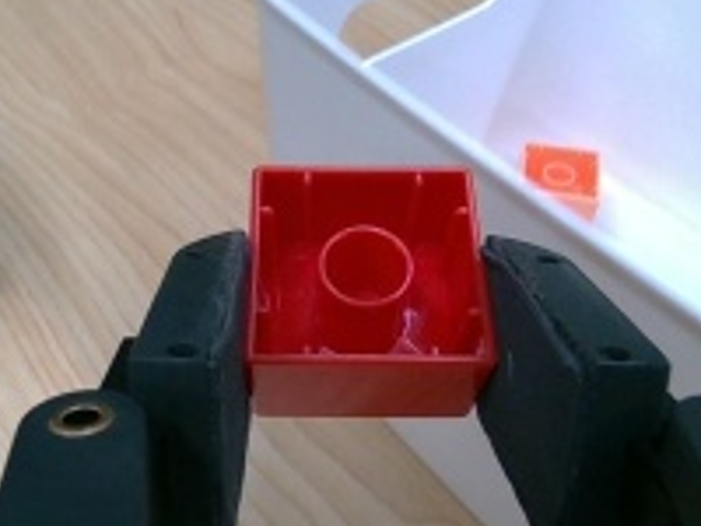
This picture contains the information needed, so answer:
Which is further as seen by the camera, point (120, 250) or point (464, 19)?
point (120, 250)

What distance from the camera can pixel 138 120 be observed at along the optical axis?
1.248 feet

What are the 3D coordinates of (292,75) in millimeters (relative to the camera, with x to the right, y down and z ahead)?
(-14, -46, 188)

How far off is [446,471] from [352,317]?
155mm

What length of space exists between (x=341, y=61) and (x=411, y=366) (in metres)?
0.092

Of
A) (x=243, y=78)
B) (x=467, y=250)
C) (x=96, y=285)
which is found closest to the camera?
(x=467, y=250)

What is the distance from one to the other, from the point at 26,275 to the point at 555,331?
281 mm

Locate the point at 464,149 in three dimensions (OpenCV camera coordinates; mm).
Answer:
(21, -21, 145)

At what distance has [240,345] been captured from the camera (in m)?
0.089

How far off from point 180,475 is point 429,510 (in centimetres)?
19.1

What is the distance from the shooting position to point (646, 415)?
0.075 meters

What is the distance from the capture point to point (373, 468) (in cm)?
26.1

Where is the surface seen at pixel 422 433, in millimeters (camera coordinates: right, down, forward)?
(22, 54, 242)

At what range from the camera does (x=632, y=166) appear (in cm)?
33.6

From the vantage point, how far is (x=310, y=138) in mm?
200

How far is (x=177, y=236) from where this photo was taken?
0.329 m

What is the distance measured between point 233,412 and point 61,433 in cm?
2.0

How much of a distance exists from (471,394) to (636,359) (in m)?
0.028

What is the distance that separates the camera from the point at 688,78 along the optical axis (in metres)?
0.300

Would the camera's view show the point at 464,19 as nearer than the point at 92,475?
No

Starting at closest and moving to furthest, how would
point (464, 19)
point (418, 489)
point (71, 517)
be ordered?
point (71, 517) < point (418, 489) < point (464, 19)

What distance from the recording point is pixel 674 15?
29.2cm

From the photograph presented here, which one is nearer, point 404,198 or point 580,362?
point 580,362
